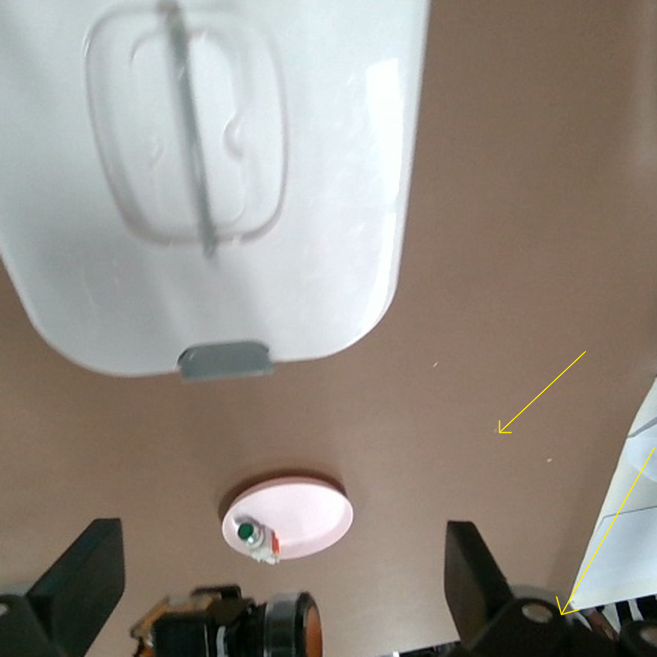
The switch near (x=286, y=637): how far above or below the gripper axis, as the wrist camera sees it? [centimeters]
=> 9.6 down
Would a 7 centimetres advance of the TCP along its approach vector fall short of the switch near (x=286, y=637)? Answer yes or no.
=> Yes.
